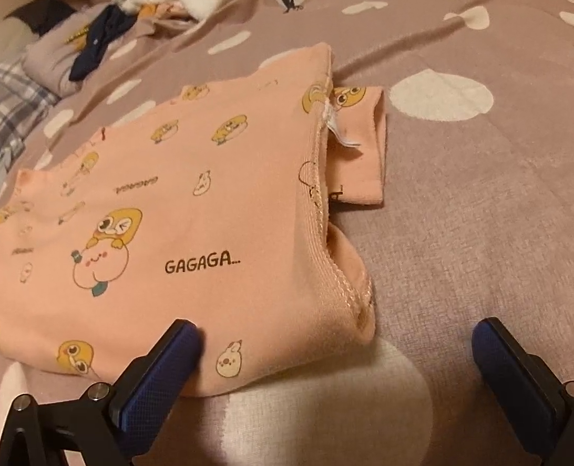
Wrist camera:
Work out whether the point at (x=441, y=103) or the point at (x=495, y=144) is the more distant one.
Answer: The point at (x=441, y=103)
How far is the point at (x=536, y=41) from me, looking through this camera?
Answer: 20.5 cm
Measure the straight-line distance from the point at (x=459, y=436) to the point at (x=495, y=144).
Answer: 14.6 cm
